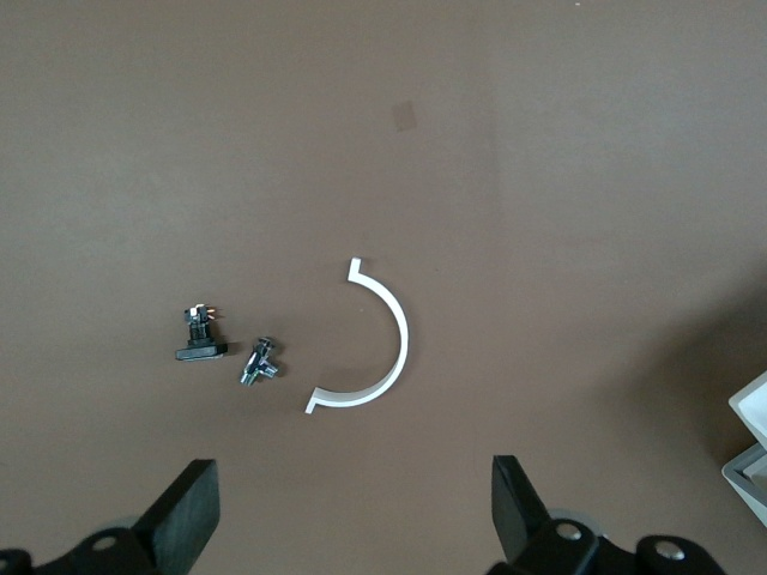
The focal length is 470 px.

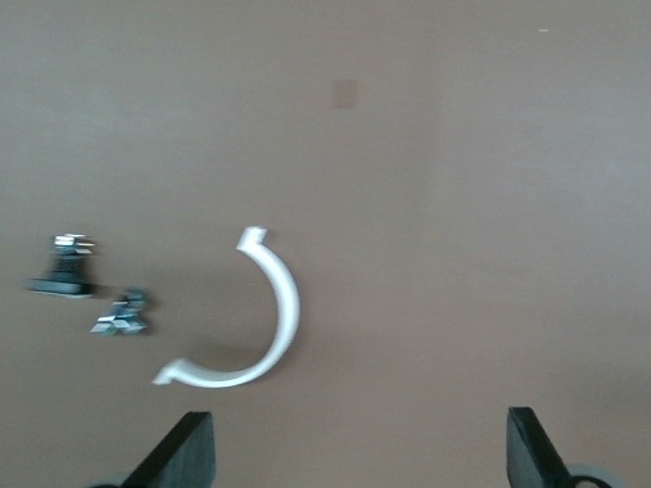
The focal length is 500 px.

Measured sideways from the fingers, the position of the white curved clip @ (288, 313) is 4.0 in left.
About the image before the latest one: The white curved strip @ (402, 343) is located 15.0 in from the end effector's fingertips.
